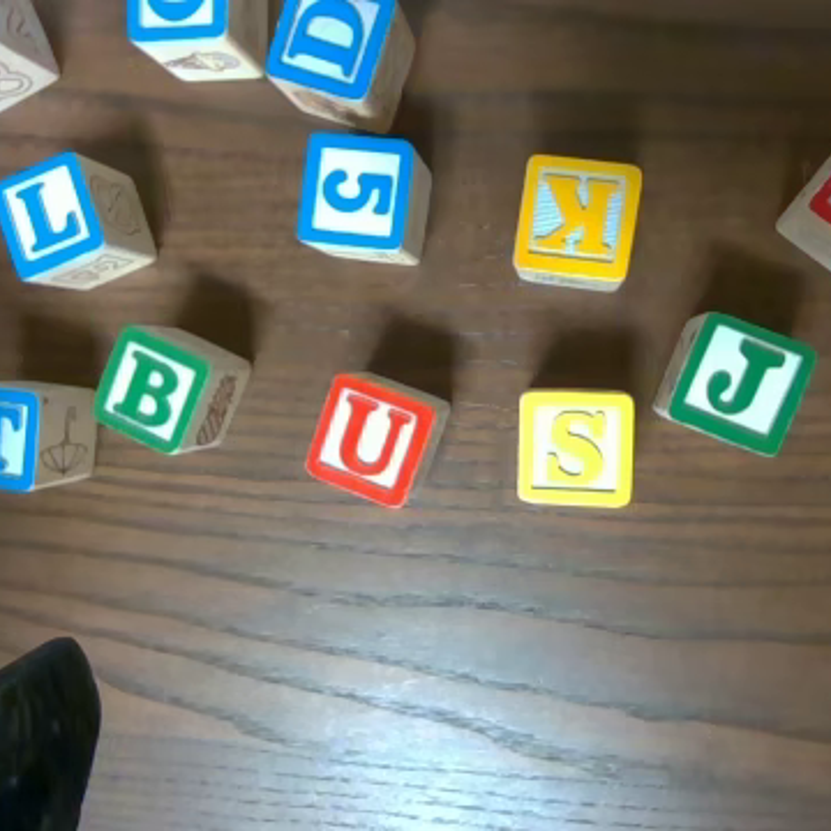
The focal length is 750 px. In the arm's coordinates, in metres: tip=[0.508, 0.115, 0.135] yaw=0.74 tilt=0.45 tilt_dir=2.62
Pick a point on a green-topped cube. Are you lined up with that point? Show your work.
Green-topped cube: pixel (739, 370)
Going straight down, the gripper lands at: (518, 525)
Gap right in the image ≈ 0.058 m
Gap up in the image ≈ 0.046 m
Image right, in the arm's axes = (cos(yaw), sin(yaw)) = (cos(0.74), sin(0.74)) = (0.738, 0.674)
Image up, in the arm's axes = (-sin(yaw), cos(yaw)) = (-0.674, 0.738)
Move = gap right × image right + gap up × image up = 0.058 × (0.738, 0.674) + 0.046 × (-0.674, 0.738) = (0.012, 0.073) m
New position = tip + move = (0.508, 0.115) + (0.012, 0.073) = (0.520, 0.188) m
Distance to move = √(0.012² + 0.073²) = 0.074 m
Lined up (within 0.02 m)? 0.074 ≥ 0.02, so no
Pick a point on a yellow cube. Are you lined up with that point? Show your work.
Yellow cube: pixel (575, 462)
Going straight down, the gripper lands at: (518, 525)
Gap right in the image ≈ 0.017 m
Gap up in the image ≈ 0.021 m
Image right, in the arm's axes = (cos(yaw), sin(yaw)) = (cos(0.74), sin(0.74)) = (0.738, 0.674)
Image up, in the arm's axes = (-sin(yaw), cos(yaw)) = (-0.674, 0.738)
Move = gap right × image right + gap up × image up = 0.017 × (0.738, 0.674) + 0.021 × (-0.674, 0.738) = (-0.002, 0.027) m
New position = tip + move = (0.508, 0.115) + (-0.002, 0.027) = (0.506, 0.142) m
Distance to move = √((-0.002)² + 0.027²) = 0.027 m
Lined up (within 0.02 m)? 0.027 ≥ 0.02, so no
